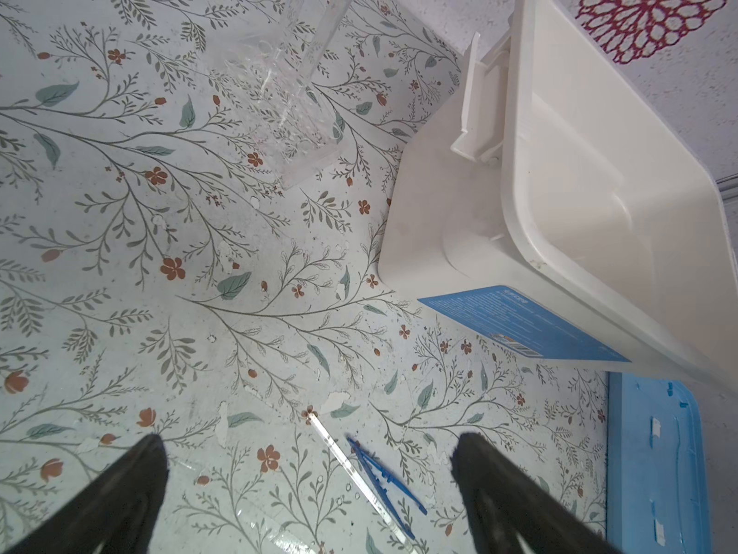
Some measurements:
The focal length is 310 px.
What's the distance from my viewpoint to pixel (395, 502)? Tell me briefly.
Roughly 30.1 cm.
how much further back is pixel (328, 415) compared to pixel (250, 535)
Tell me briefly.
Estimated 5.5 cm.
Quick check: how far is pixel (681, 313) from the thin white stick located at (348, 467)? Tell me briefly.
37.1 cm or so.
